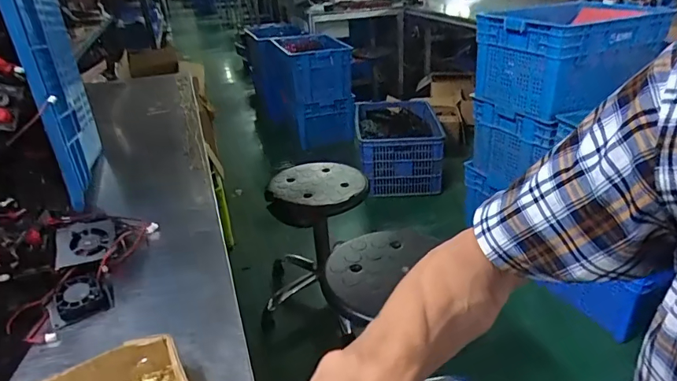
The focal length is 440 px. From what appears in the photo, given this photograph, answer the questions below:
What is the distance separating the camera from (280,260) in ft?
6.042

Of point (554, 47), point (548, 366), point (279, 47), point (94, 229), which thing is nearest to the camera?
point (94, 229)

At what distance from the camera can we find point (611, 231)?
0.903ft

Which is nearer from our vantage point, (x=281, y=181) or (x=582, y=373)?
(x=281, y=181)

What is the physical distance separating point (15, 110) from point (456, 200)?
189.5 centimetres

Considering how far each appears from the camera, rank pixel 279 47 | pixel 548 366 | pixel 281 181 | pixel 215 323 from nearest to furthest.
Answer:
pixel 215 323 < pixel 281 181 < pixel 548 366 < pixel 279 47

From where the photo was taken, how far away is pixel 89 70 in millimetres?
2100

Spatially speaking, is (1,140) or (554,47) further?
(554,47)

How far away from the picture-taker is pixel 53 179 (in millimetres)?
600

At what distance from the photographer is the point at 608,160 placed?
26.8cm

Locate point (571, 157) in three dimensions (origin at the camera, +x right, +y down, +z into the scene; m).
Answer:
(0.166, -0.024, 0.303)

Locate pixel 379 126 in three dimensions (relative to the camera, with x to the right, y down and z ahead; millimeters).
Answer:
(215, -336, 2293)

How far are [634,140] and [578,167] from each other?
1.73 inches

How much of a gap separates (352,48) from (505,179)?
1503mm

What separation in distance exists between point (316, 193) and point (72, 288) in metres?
0.927

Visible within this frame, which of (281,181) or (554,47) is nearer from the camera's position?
(554,47)

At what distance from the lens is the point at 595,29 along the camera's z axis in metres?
1.236

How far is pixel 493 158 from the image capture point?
162.6cm

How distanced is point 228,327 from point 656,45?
1586mm

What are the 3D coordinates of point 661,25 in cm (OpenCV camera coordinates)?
(102.2, -52.1, 132.0)

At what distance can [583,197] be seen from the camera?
28.4cm

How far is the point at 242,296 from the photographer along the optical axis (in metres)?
1.885

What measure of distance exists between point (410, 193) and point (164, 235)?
69.00 inches
